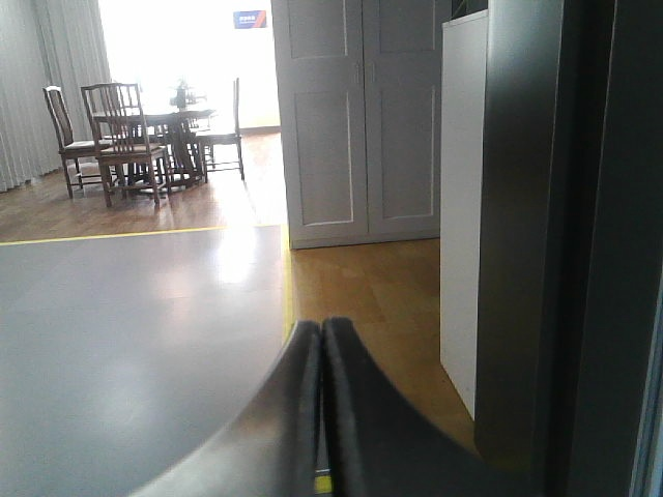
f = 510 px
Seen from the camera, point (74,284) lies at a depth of 2.615 m.
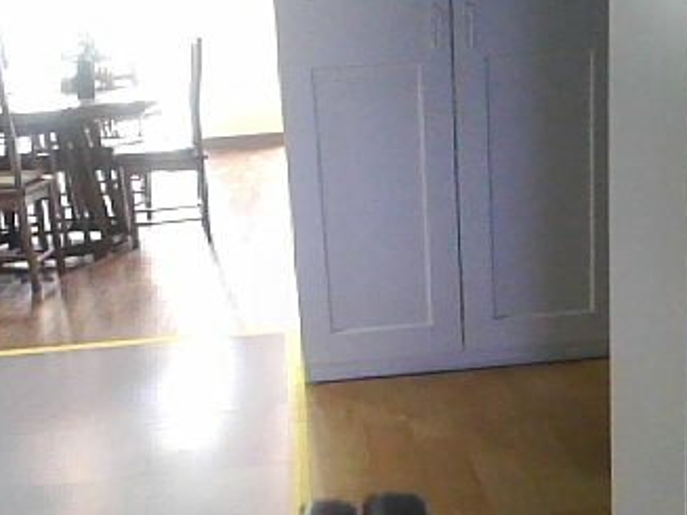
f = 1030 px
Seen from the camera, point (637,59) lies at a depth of 1.393 m.
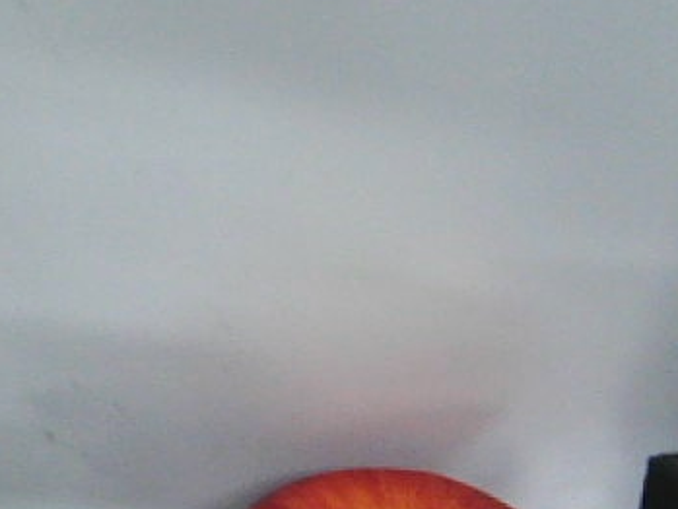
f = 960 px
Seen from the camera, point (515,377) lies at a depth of 0.185 m.
